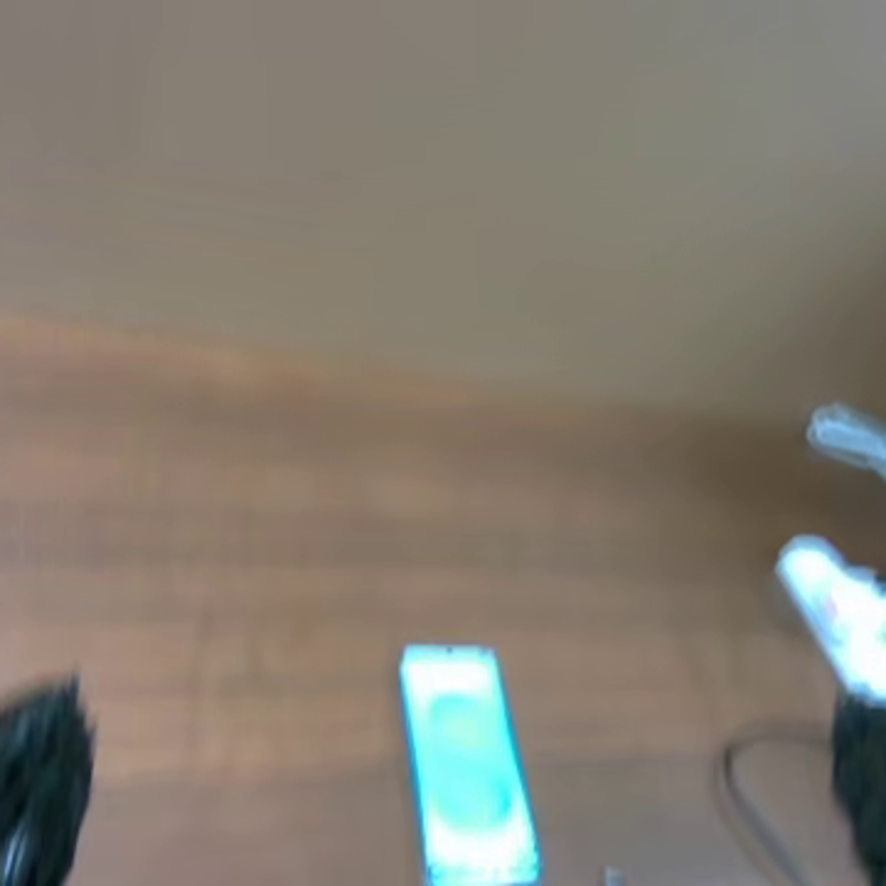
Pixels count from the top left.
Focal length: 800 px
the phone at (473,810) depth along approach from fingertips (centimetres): 25.7
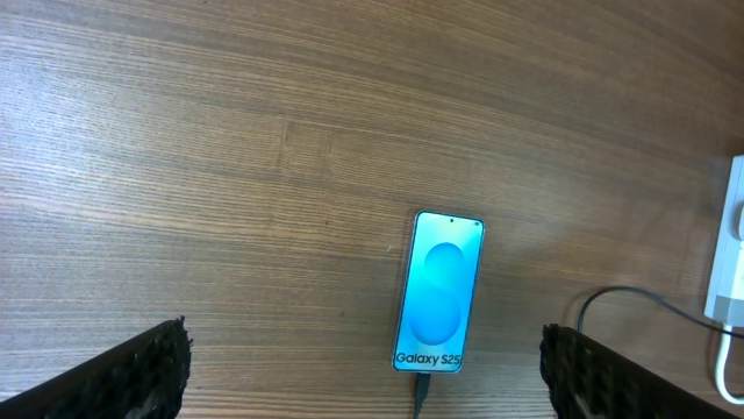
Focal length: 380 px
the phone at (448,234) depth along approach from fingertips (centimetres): 22.8
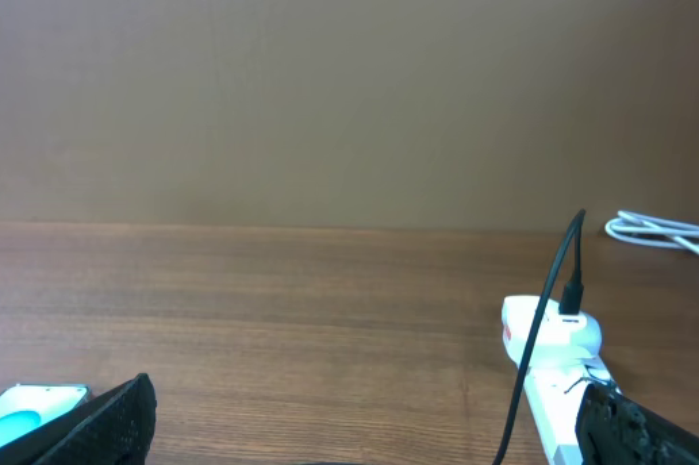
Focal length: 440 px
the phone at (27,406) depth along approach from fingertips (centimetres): 17.0
